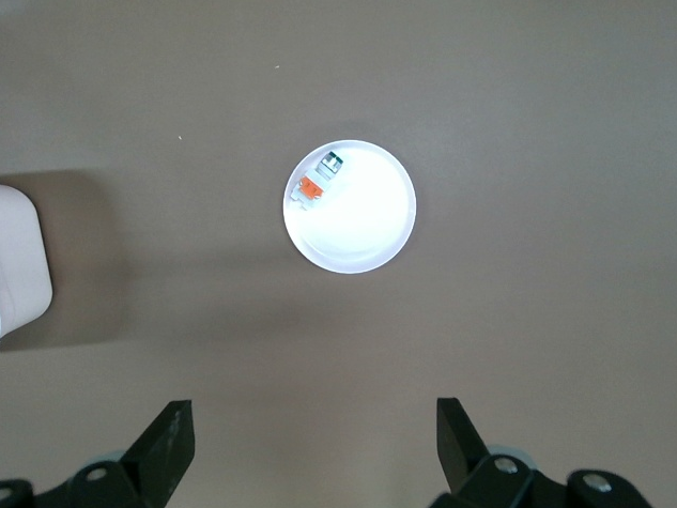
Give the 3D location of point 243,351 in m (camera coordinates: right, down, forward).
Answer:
(-0.143, 0.147, 0.623)

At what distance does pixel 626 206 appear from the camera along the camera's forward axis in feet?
1.922

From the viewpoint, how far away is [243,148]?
581 millimetres

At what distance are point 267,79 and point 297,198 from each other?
0.168 meters

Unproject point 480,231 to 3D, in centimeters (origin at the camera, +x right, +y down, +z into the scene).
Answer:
(20.5, -3.2, 59.4)

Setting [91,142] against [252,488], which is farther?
[252,488]

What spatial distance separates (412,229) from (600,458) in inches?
18.70

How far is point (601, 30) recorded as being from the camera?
0.554 metres

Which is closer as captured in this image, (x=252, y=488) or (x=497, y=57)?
(x=497, y=57)

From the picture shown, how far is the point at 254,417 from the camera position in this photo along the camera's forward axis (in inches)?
25.10

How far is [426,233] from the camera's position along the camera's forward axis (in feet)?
1.952

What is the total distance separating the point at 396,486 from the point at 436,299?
1.015ft

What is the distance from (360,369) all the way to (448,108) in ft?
1.306

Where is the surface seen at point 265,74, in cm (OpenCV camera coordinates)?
(-10.0, -24.6, 56.7)

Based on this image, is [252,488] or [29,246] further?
[252,488]

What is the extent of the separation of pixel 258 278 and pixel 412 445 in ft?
1.158

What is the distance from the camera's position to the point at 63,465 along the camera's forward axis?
0.653 metres

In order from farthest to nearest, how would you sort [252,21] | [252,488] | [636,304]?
1. [252,488]
2. [636,304]
3. [252,21]

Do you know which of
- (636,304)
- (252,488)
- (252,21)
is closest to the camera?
(252,21)

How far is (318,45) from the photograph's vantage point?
561 millimetres

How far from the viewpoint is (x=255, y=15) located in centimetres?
55.7

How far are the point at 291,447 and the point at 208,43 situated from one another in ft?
1.983

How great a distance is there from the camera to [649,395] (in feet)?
2.051
